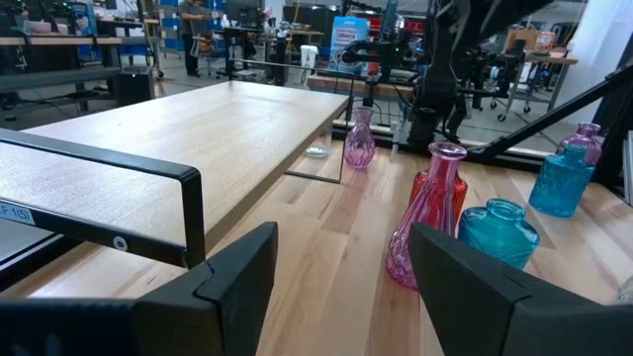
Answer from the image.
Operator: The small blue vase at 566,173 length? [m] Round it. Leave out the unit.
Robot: 0.11
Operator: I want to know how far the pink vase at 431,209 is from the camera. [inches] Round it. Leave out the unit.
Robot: 12
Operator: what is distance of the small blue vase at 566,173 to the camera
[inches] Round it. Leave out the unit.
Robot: 19
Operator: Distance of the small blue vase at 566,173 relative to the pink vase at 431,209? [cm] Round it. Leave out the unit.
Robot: 34
